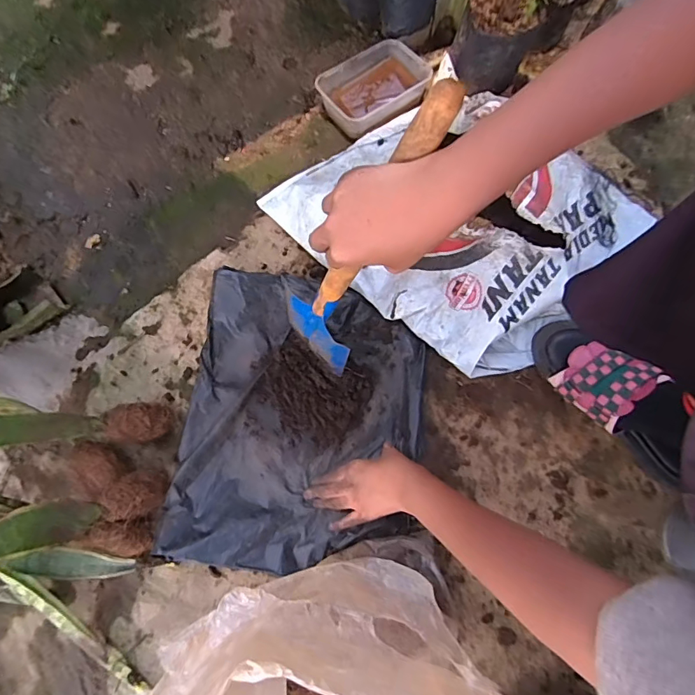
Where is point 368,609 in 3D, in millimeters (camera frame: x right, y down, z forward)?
(18, 216, 381)

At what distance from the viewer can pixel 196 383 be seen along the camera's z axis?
65.6cm

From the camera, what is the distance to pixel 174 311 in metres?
0.692

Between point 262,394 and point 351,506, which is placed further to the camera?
point 262,394

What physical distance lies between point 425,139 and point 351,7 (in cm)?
69.7

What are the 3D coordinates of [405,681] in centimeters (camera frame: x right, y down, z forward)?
(4.3, 24.8, 34.3)

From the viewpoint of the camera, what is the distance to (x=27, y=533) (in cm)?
49.4

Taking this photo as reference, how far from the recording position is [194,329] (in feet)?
2.243

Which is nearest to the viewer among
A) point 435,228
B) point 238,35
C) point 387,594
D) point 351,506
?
point 435,228

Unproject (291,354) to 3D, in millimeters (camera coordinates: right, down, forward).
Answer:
(-80, 10, 660)

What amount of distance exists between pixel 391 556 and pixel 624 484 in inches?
12.83

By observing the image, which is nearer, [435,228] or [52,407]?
[435,228]

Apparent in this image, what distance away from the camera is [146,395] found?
0.670 metres

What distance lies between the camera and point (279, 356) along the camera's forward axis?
66.2cm

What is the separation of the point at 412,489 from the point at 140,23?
98.2cm

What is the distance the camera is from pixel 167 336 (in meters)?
0.684

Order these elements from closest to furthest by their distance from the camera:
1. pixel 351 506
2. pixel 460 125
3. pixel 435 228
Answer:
pixel 435 228
pixel 351 506
pixel 460 125

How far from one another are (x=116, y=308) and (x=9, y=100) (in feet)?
1.643

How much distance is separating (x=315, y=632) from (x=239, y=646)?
0.058 metres

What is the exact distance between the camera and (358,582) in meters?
0.409

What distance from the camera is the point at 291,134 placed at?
80.6 cm

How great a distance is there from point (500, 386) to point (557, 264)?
0.604 feet

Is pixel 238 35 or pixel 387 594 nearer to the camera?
pixel 387 594
